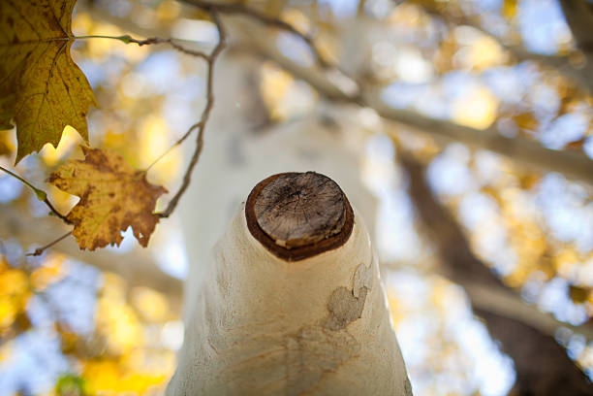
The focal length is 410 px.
1. Tell me how much more distant the thin twig at (204, 115) is than the leaf stem at (47, 246). Report lengths in centimetres. Answer in a sentence.
The depth offset of the thin twig at (204, 115) relative to the leaf stem at (47, 246) is 6.1 cm.
2. i need the depth for the dried maple leaf at (108, 199)
Report lengths in centimetres. Answer in a sentence.
The estimated depth of the dried maple leaf at (108, 199) from the camera is 36.0 cm.
3. Is the peeling bark patch at (344, 308) more than 20 cm from where the picture was taken? (Y/N)
Y
4. Identify the one closer to the camera: the surface at (127, 181) or the dark knot on trunk at (298, 214). Answer in a sentence.
Of the surface at (127, 181) and the dark knot on trunk at (298, 214), nearest the camera position is the dark knot on trunk at (298, 214).
5. Find how much deeper the surface at (134, 212) is than the surface at (266, 242) in this image. Report lengths in centimetres. Answer in a sentence.
The depth gap between the surface at (266, 242) and the farther surface at (134, 212) is 10.6 cm.
